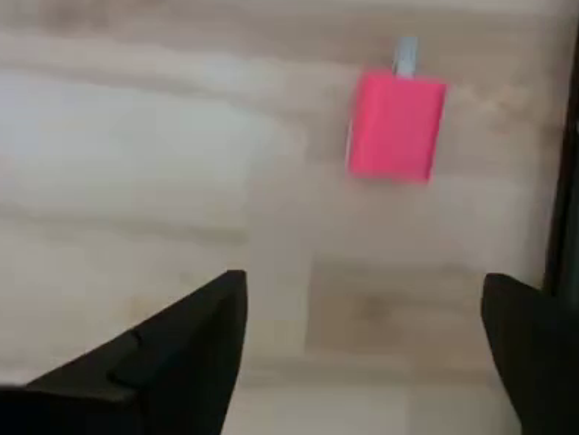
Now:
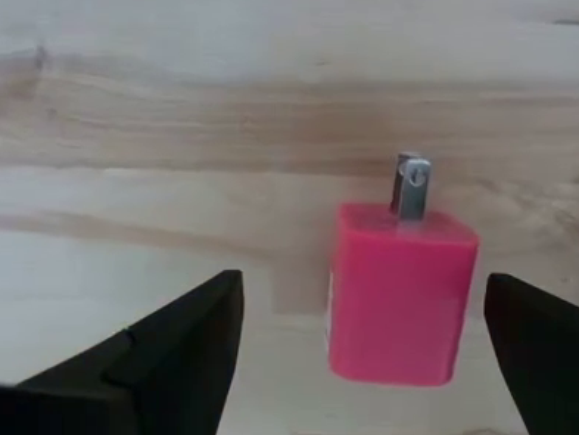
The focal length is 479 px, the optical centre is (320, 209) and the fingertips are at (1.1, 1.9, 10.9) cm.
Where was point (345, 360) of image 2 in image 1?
[361, 160]
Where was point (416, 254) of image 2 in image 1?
[408, 88]
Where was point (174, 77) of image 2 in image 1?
out of view
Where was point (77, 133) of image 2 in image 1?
[190, 26]
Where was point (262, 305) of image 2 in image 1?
[300, 155]
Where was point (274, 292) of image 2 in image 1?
[308, 147]
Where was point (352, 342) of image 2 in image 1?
[367, 148]
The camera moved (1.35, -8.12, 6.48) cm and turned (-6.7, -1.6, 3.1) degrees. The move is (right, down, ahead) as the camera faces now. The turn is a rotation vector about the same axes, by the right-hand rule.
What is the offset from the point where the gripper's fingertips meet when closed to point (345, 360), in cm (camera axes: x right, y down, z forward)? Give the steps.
Same point in image 1: (361, 160)
Lens distortion: small
With the camera's turn undone = (361, 160) rotated by (6.7, 1.6, -3.1) degrees = (371, 100)
Parallax in y = 100 - 360 = -260 px
Pixels from centre = 100 - 209 = -109 px
Depth = (focal length · move down - pixels from centre · move ahead) / parallax = (479 · (-8.12) - (-109) · 6.48) / (-260) = (-3889.48 - (-706.32)) / (-260) = -3183.16 / (-260) = 12.2 cm
Right of the camera = (x - centre x) · depth / focal length = (345 - 320) · 12.2 / 479 = 0.6 cm
Down from the camera = (y - centre y) · depth / focal length = (360 - 209) · 12.2 / 479 = 3.8 cm
From the fingertips = (right, down, depth) - fingertips = (0.6, 3.8, 12.2) - (1.1, 1.9, 10.9) = (-0.5, 1.9, 1.3) cm
Would closing now pinch that exact spot? no
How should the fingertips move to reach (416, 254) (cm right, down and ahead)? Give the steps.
Same point in image 1: (408, 88)
Lens distortion: small
With the camera's turn undone = (408, 88) rotated by (6.7, 1.6, -3.1) degrees = (417, 20)
Parallax in y = 20 - 254 = -234 px
Pixels from centre = 20 - 209 = -189 px
Depth = (focal length · move down - pixels from centre · move ahead) / parallax = (479 · (-8.12) - (-189) · 6.48) / (-234) = (-3889.48 - (-1224.72)) / (-234) = -2664.76 / (-234) = 11.4 cm
Right of the camera = (x - centre x) · depth / focal length = (416 - 320) · 11.4 / 479 = 2.3 cm
Down from the camera = (y - centre y) · depth / focal length = (254 - 209) · 11.4 / 479 = 1.1 cm
From the fingertips = (right, down, depth) - fingertips = (2.3, 1.1, 11.4) - (1.1, 1.9, 10.9) = (1.2, -0.8, 0.5) cm
Would closing now pinch that exact spot? maybe
